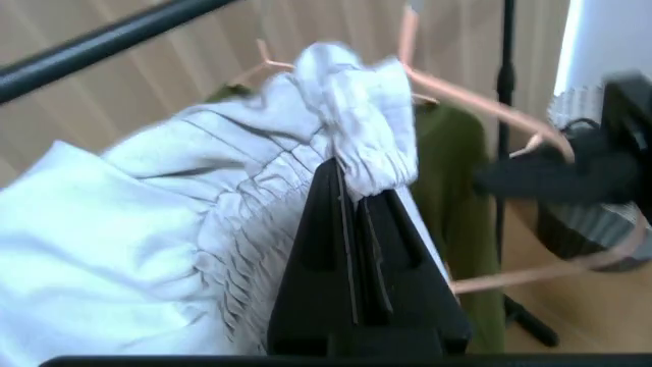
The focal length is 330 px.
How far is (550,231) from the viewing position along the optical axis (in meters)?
0.99

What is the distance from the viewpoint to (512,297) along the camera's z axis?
1100mm

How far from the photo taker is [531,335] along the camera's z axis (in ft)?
3.30

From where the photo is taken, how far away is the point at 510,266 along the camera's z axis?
1078 mm

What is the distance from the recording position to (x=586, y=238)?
2.749 feet

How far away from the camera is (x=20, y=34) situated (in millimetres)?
462
